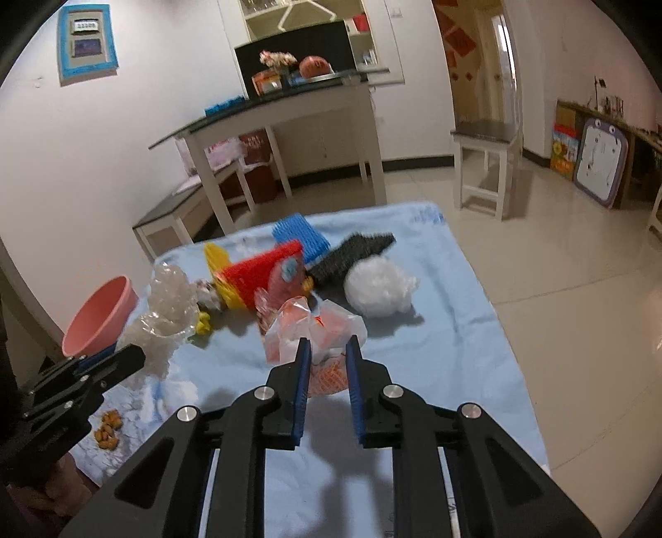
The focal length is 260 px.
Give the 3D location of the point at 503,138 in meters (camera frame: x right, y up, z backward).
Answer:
(0.838, 0.684, -0.871)

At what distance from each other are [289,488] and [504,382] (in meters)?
0.18

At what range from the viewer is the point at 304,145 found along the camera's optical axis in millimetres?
1784

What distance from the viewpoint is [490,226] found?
3.648 feet

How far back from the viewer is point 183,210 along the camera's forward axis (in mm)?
1024

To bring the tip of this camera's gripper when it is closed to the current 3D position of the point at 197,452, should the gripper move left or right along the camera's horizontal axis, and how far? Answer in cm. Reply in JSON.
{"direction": "left", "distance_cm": 4.0}

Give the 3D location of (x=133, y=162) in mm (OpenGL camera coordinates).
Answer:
(-1058, 641, -963)

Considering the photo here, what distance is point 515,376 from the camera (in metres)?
0.15

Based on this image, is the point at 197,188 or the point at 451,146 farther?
the point at 451,146

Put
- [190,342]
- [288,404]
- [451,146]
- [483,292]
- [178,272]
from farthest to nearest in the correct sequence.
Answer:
1. [451,146]
2. [190,342]
3. [483,292]
4. [178,272]
5. [288,404]

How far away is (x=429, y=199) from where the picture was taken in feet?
4.72

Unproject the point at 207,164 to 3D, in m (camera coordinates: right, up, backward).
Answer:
(-0.444, 0.425, -0.783)

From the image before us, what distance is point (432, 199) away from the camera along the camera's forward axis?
1427mm

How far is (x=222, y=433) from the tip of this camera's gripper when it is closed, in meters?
0.07

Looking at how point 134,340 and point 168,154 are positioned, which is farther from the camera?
point 168,154

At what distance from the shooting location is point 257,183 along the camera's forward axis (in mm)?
1825

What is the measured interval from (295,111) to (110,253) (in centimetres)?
100.1

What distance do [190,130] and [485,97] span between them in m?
3.36

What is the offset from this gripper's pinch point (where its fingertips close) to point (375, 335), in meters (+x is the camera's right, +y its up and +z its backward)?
(0.042, -0.014, -0.104)

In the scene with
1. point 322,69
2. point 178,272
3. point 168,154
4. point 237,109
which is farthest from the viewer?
point 168,154

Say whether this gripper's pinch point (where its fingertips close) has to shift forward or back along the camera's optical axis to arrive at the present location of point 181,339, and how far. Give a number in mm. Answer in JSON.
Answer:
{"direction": "forward", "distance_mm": 30}

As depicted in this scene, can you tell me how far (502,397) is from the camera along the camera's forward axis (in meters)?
0.14

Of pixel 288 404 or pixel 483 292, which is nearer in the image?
pixel 288 404

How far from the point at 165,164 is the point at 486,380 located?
1757 mm

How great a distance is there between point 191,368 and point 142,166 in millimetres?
1395

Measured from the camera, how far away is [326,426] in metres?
0.17

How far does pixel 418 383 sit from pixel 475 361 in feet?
0.17
